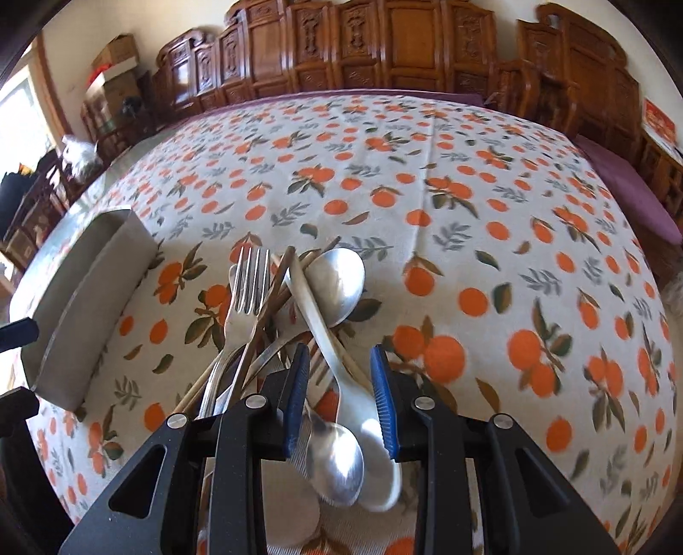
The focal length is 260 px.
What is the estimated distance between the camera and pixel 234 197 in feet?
0.833

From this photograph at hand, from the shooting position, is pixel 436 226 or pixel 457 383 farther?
pixel 436 226

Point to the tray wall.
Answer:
(86, 299)

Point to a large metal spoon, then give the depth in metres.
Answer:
[342, 286], 0.146 metres

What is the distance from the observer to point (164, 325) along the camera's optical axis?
169 mm

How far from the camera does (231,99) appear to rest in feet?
3.630

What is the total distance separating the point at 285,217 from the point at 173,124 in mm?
1780

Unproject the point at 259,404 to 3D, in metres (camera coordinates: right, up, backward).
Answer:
(-0.025, -0.036, -0.073)

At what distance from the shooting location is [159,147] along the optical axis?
512 mm

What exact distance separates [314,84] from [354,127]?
97.0 centimetres

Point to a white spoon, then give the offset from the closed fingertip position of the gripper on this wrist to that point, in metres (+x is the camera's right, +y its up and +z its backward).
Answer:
(325, 333), offset (-0.009, 0.013, -0.007)

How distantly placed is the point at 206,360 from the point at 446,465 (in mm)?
149

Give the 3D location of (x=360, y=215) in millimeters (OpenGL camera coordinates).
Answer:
(17, 59, -208)

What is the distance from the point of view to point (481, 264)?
16.6 cm

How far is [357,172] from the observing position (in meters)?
0.250

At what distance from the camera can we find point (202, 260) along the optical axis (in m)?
0.203

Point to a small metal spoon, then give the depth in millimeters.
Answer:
[337,457], 99 millimeters

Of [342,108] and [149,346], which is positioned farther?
[342,108]

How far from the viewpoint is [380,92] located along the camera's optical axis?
31.85 inches

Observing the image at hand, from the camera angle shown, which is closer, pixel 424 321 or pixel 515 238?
pixel 424 321

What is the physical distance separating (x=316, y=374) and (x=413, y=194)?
173 millimetres
